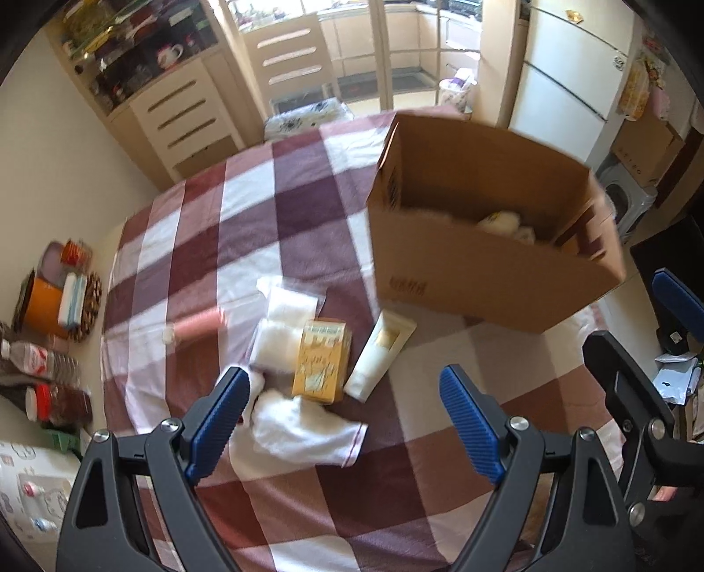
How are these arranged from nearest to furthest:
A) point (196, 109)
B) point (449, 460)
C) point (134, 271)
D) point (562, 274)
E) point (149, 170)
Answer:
point (562, 274) → point (449, 460) → point (134, 271) → point (196, 109) → point (149, 170)

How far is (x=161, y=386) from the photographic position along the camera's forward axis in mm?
333

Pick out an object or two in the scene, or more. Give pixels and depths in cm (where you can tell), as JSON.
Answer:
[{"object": "pale wall", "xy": [57, 145]}, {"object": "white slatted chair", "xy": [292, 57]}, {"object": "maroon-and-white checked cloth", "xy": [281, 207], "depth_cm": 42.0}, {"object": "cream drawer cabinet", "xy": [185, 119], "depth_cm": 80.0}]

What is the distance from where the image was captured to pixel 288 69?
0.90m

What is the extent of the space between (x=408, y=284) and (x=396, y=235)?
86 mm

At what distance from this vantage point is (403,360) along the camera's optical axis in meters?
0.30

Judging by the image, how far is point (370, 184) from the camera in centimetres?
41.1

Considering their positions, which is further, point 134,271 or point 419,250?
point 134,271

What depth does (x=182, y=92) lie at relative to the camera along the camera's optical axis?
704mm

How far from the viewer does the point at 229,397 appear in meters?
0.10

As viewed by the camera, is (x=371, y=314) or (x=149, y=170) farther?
(x=149, y=170)

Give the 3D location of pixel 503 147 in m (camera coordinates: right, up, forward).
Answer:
(0.171, 0.160, 0.226)

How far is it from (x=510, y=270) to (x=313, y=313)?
0.22m

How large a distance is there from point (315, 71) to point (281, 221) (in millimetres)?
1057

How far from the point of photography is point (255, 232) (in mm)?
408

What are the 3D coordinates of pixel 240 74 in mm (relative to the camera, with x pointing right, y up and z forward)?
(-432, 900, 771)

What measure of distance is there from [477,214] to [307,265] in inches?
9.70

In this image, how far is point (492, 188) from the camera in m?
0.28
